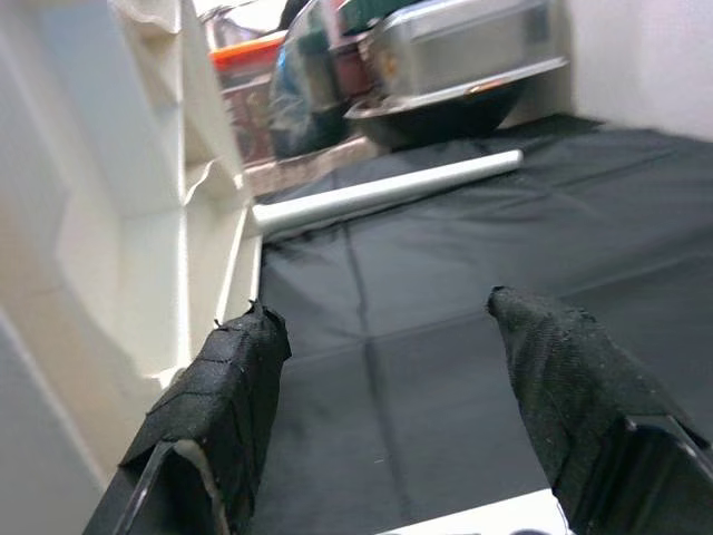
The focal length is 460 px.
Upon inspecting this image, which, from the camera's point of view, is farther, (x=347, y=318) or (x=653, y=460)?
(x=347, y=318)

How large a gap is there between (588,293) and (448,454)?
19.0 centimetres

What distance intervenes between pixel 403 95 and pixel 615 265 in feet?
1.970

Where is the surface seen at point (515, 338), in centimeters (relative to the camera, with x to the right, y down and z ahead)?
(3.2, 1.5, 9.6)

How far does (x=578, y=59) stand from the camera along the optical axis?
795mm

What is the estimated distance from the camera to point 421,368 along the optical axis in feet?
1.047

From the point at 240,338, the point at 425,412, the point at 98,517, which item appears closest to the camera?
the point at 98,517

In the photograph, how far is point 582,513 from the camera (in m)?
0.071

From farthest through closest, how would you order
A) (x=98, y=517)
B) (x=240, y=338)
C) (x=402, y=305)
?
(x=402, y=305)
(x=240, y=338)
(x=98, y=517)

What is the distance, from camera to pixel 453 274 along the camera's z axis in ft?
1.439

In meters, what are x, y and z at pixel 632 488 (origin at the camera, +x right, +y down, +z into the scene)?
(0.037, 0.031, 0.064)

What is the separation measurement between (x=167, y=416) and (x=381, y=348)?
294 millimetres

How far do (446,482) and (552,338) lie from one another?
0.581 feet

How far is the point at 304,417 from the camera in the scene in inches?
11.75

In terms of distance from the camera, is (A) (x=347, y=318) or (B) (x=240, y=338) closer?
(B) (x=240, y=338)

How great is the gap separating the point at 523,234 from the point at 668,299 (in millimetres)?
173

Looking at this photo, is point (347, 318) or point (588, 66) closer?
point (347, 318)

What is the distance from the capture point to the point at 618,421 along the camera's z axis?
0.063m

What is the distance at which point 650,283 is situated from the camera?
352 millimetres

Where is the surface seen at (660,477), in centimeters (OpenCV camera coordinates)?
(3.9, 2.8, 6.0)

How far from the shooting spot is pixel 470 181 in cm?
67.7

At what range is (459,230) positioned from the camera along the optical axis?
53.3cm

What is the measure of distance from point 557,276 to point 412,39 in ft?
1.916
